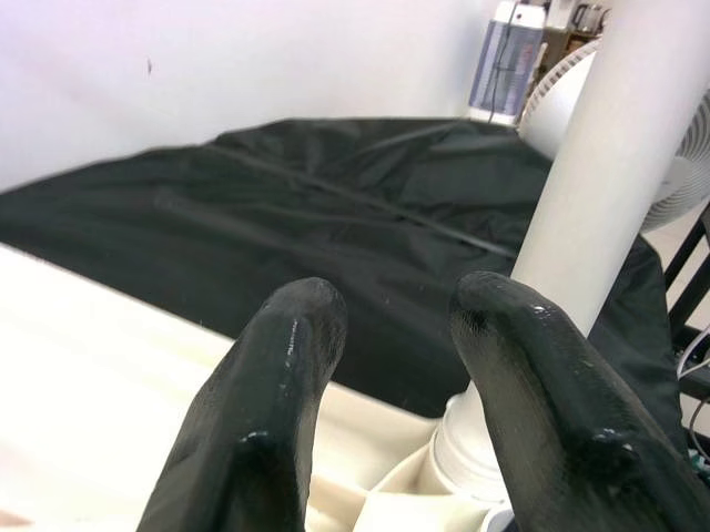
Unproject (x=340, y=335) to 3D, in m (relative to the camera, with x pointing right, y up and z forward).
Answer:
(-0.004, -0.015, 0.093)

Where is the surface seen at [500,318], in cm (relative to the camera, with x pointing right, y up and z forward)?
(2.4, -0.9, 7.6)

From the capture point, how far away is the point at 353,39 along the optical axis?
0.843 m

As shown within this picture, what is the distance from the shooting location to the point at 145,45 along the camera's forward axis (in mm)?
514

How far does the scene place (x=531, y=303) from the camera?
0.075 m

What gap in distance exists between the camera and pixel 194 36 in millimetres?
566

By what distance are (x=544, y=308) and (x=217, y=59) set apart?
2.139 feet

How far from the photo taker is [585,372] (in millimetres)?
61

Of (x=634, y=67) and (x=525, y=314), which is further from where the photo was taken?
(x=634, y=67)

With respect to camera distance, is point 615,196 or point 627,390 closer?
point 627,390

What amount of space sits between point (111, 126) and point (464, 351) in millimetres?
547

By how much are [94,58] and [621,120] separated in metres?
0.501

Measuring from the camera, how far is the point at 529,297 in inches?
3.08

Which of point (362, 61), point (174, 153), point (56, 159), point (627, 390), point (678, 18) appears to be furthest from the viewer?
point (362, 61)

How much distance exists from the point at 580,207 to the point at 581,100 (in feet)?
0.158

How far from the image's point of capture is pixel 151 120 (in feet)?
1.826

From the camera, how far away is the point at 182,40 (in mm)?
554
